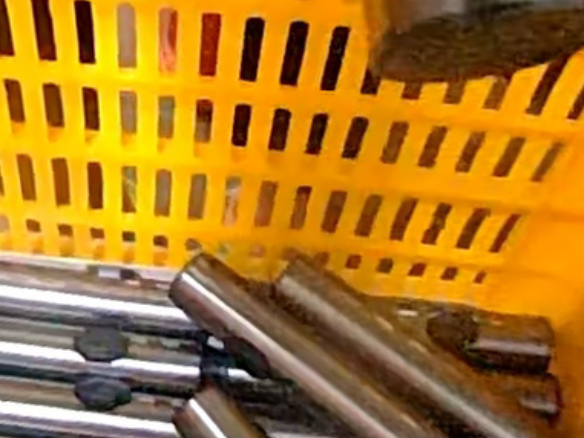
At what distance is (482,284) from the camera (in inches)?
18.39

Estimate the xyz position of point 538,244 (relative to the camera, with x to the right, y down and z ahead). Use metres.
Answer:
(0.098, 0.011, 0.435)

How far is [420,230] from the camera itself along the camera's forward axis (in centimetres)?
44.0

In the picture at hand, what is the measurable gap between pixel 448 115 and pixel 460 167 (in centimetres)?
3.2

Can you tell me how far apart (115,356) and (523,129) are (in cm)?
18.7

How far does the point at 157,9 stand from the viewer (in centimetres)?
34.2

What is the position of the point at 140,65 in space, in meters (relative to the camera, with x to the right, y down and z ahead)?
(-0.053, -0.053, 0.366)

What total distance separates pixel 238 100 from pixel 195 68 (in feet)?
0.071

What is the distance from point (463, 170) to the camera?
40.5cm

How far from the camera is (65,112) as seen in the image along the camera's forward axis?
15.32 inches

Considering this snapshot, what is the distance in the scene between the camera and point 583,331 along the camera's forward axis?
0.449 meters

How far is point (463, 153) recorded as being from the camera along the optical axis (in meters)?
0.396

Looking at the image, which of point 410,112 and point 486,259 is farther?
point 486,259

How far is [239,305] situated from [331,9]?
14.2 centimetres

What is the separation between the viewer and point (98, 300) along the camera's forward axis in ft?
1.474

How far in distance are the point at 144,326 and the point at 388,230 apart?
110mm

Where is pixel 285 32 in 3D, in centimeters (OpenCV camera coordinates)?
(-0.3, -6.0, 34.9)

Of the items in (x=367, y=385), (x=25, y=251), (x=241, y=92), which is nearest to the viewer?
(x=241, y=92)

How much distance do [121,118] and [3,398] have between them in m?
0.130

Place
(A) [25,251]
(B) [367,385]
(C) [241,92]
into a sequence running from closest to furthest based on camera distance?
(C) [241,92] < (B) [367,385] < (A) [25,251]

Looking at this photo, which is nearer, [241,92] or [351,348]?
[241,92]

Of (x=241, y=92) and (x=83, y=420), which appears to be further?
(x=83, y=420)

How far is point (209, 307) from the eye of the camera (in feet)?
1.419
